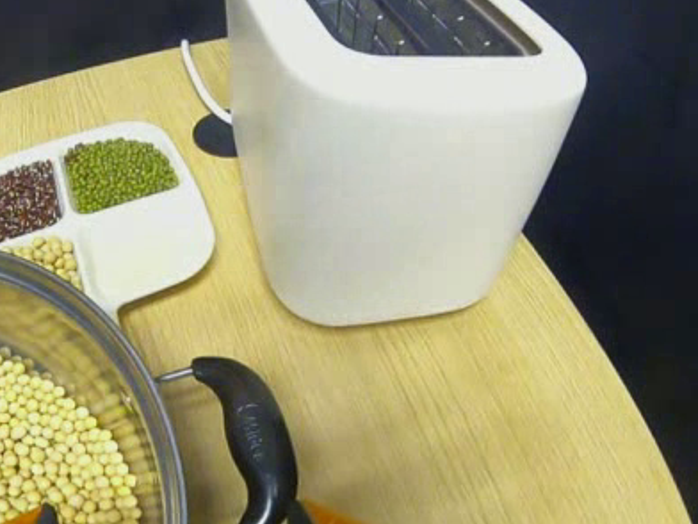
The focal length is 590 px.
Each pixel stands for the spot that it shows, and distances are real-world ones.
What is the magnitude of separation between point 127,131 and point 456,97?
278 mm

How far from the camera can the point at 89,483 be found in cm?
21.4

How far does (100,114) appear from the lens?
1.362 ft

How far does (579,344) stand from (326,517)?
214 millimetres

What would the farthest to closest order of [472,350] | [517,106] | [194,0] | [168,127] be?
[194,0]
[168,127]
[472,350]
[517,106]

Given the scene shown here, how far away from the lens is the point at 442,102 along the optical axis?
18.4 cm

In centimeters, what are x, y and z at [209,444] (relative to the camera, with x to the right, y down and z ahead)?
(-6.0, 9.5, 24.4)

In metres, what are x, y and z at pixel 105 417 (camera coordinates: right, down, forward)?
(-0.106, 0.081, 0.231)

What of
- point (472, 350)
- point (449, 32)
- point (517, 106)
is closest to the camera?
point (517, 106)

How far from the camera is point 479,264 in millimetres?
265

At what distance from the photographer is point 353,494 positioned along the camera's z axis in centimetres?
23.5

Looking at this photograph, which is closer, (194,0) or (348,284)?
(348,284)

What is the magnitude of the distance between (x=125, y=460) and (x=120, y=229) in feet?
0.51

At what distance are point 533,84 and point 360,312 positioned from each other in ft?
0.47

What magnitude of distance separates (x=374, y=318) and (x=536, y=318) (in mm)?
99

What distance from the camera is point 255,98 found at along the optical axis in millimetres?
253

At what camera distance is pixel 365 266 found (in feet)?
0.81

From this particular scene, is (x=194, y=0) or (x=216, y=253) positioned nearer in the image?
(x=216, y=253)

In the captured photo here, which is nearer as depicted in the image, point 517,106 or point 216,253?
point 517,106

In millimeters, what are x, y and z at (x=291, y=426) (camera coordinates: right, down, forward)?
(-24, 86, 254)

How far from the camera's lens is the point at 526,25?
0.22 m

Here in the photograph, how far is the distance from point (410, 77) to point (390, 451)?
0.18 m

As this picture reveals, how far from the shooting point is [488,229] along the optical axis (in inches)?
9.65
